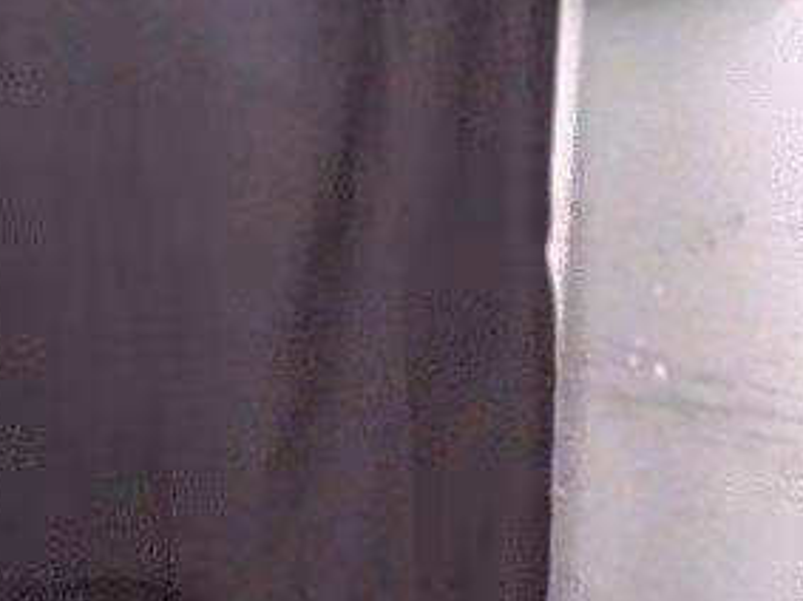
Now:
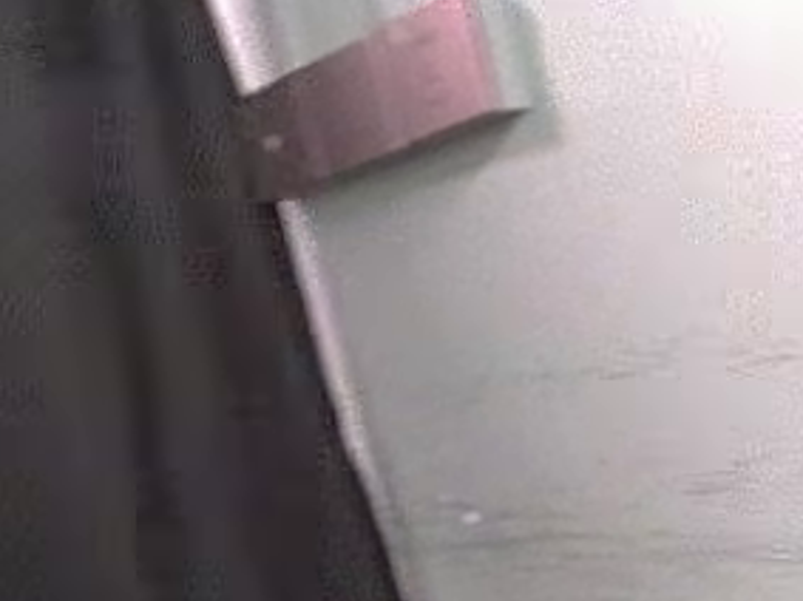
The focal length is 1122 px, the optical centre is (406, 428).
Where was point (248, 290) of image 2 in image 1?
[498, 56]
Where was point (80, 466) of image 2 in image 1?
[267, 186]
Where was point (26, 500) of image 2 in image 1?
[202, 202]
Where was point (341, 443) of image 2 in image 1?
[543, 258]
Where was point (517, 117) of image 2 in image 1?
out of view
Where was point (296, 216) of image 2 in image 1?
out of view
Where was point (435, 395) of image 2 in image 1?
[666, 227]
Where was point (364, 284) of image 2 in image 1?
[625, 87]
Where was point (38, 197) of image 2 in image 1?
out of view
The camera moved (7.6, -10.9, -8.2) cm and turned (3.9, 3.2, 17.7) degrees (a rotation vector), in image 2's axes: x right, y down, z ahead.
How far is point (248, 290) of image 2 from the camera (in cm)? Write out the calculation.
Same point in image 1: (498, 56)
Lens distortion: small
With the camera's turn undone = (498, 56) rotated by (-3.9, -3.2, -17.7) degrees = (332, 137)
Parallax in y = 137 - 290 = -153 px
Pixels from centre = 137 - 428 = -291 px
Depth = (focal length · move down - pixels from centre · move ahead) / parallax = (1122 · (-10.9) - (-291) · (-8.2)) / (-153) = (-12229.8 - 2386.2) / (-153) = -14616 / (-153) = 95.5 cm
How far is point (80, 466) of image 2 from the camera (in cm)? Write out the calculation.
Same point in image 1: (267, 186)
Lens distortion: small
With the camera's turn undone = (267, 186) rotated by (-3.9, -3.2, -17.7) degrees = (150, 325)
Parallax in y = 325 - 466 = -141 px
Pixels from centre = 325 - 428 = -103 px
Depth = (focal length · move down - pixels from centre · move ahead) / parallax = (1122 · (-10.9) - (-103) · (-8.2)) / (-141) = (-12229.8 - 844.6) / (-141) = -13074.4 / (-141) = 92.7 cm
